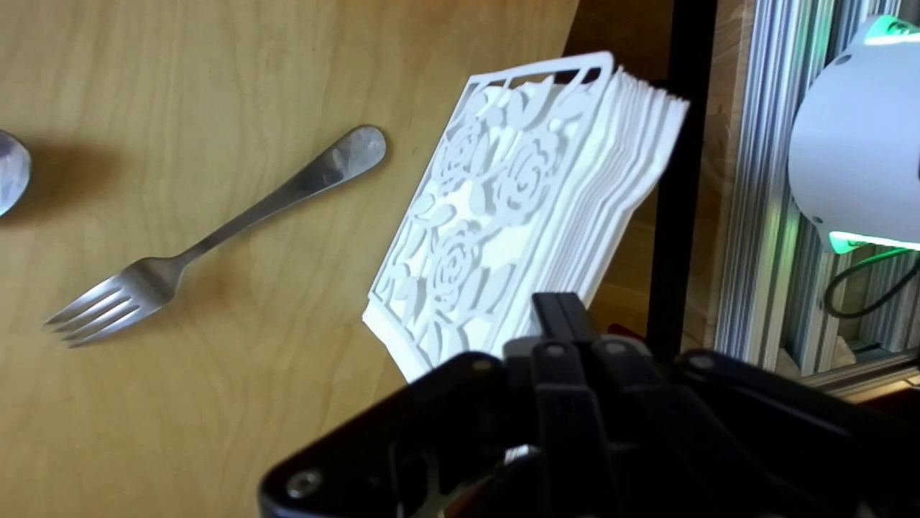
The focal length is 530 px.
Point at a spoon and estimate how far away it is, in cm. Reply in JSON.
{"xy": [14, 155], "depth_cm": 24.5}
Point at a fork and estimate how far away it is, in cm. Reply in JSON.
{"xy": [135, 292], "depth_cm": 27.9}
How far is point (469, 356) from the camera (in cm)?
12.1
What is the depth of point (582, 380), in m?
0.112
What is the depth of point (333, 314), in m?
0.340
